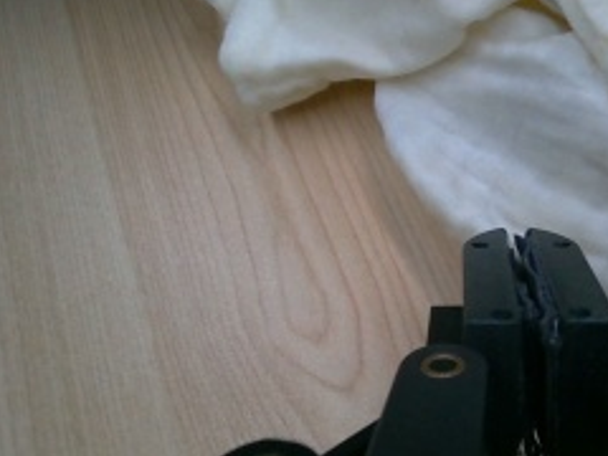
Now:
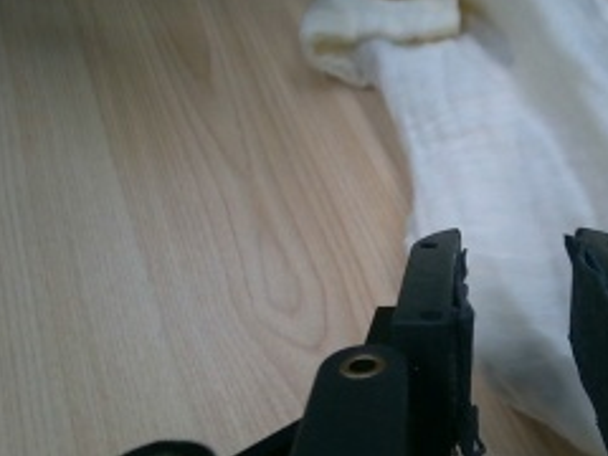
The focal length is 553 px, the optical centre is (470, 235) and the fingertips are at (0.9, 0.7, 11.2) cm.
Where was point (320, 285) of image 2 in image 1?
[353, 304]
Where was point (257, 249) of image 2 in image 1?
[274, 254]
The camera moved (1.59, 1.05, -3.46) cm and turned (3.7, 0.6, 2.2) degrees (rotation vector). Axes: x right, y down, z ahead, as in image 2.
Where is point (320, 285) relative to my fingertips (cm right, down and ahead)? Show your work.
Match in image 1: (353, 304)
Lens distortion: small
With the camera's turn undone = (353, 304) rotated by (-3.7, -0.6, -2.2) degrees = (349, 345)
Shift in y = 345 - 285 = 60 px
Pixels from centre = 345 - 235 = 110 px
Depth = (focal length × move down - pixels from centre × move ahead) / shift = (553 × 1.05 - 110 × (-3.46)) / 60 = (580.65 - (-380.6)) / 60 = 961.25 / 60 = 16.0 cm
Right of the camera = (x - centre x) × depth / focal length = (320 - 470) × 16.0 / 553 = -4.3 cm
Down from the camera = (y - centre y) × depth / focal length = (285 - 235) × 16.0 / 553 = 1.4 cm
From the fingertips = (right, down, depth) - fingertips = (-4.3, 1.4, 16.0) - (0.9, 0.7, 11.2) = (-5.2, 0.7, 4.8) cm
If I closed now, would that point be between the fingertips? no
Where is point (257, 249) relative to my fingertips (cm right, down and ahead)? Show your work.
Match in image 1: (274, 254)
Lens distortion: small
With the camera's turn undone = (274, 254) rotated by (-3.7, -0.6, -2.2) degrees = (268, 298)
Shift in y = 298 - 249 = 49 px
Pixels from centre = 298 - 235 = 63 px
Depth = (focal length × move down - pixels from centre × move ahead) / shift = (553 × 1.05 - 63 × (-3.46)) / 49 = (580.65 - (-217.98)) / 49 = 798.63 / 49 = 16.3 cm
Right of the camera = (x - centre x) × depth / focal length = (257 - 470) × 16.3 / 553 = -6.3 cm
Down from the camera = (y - centre y) × depth / focal length = (249 - 235) × 16.3 / 553 = 0.4 cm
From the fingertips = (right, down, depth) - fingertips = (-6.3, 0.4, 16.3) - (0.9, 0.7, 11.2) = (-7.2, -0.3, 5.1) cm
If I closed now, would that point be between the fingertips? no
